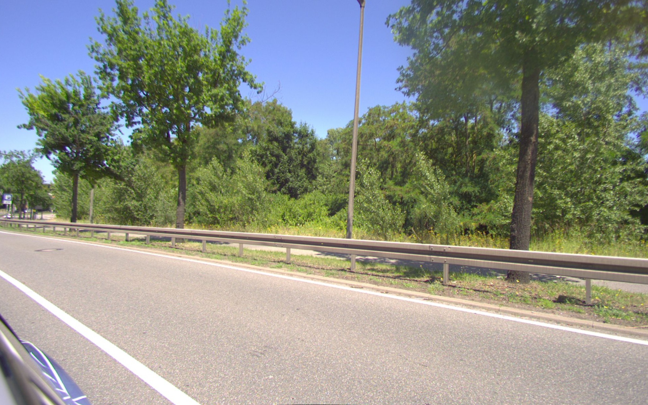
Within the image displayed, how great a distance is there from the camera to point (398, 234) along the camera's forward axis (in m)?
15.8

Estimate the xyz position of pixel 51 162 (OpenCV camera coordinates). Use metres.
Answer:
(-16.04, -2.26, 20.22)

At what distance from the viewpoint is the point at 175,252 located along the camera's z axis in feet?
35.8

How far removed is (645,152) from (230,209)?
2270 cm

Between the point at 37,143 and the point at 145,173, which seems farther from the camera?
the point at 145,173

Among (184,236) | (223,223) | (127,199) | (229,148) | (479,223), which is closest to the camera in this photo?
(184,236)

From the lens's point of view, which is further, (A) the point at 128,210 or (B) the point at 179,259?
(A) the point at 128,210

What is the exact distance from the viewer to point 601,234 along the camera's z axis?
10.9 meters

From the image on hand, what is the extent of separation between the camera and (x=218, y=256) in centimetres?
998

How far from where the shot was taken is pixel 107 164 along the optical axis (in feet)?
78.7

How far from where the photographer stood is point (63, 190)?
3834 cm

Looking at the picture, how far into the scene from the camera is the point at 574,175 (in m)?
11.8

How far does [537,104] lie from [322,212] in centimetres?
1918

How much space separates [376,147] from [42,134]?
69.0ft

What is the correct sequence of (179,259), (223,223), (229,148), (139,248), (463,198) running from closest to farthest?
(179,259), (139,248), (463,198), (223,223), (229,148)

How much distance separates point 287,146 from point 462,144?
18.3 m

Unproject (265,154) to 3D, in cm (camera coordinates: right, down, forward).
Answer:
(-475, -400, 2974)

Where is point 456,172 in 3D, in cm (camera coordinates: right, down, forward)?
(756, -155, 1853)

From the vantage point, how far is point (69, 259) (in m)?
10.1

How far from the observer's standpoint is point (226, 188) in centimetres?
2558

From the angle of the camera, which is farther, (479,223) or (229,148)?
(229,148)

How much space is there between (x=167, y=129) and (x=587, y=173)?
48.3 feet

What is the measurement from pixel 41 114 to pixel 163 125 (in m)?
12.7
